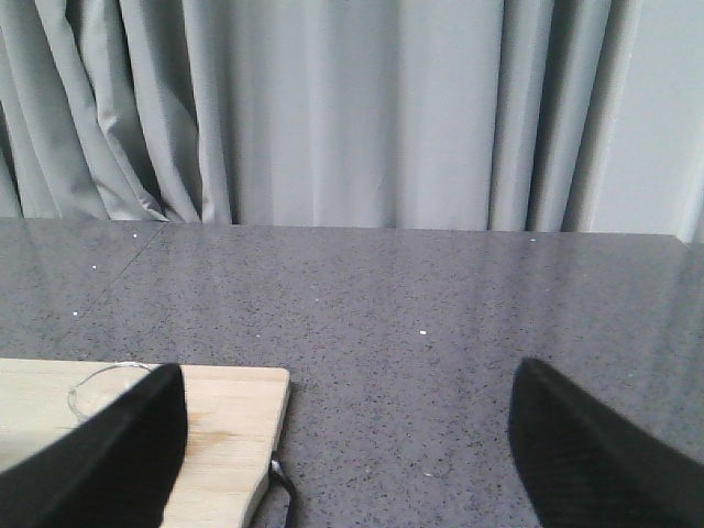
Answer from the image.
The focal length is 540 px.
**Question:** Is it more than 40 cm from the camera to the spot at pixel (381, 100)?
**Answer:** Yes

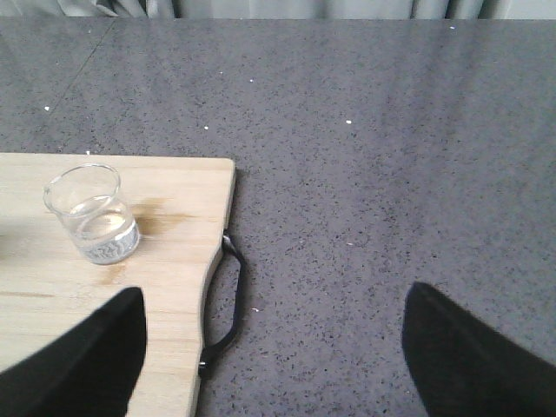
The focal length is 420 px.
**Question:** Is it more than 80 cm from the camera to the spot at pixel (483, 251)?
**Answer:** No

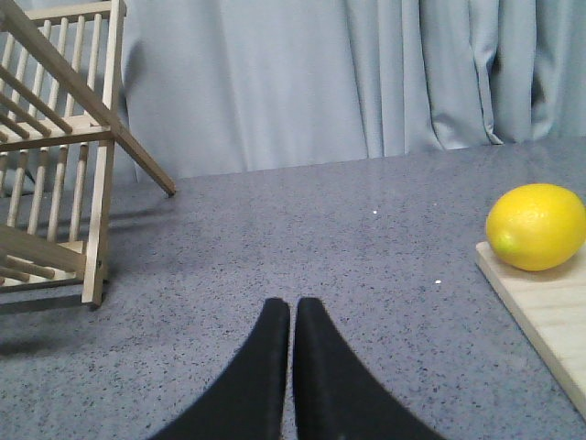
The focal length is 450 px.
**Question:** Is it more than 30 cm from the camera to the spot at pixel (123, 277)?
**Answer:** Yes

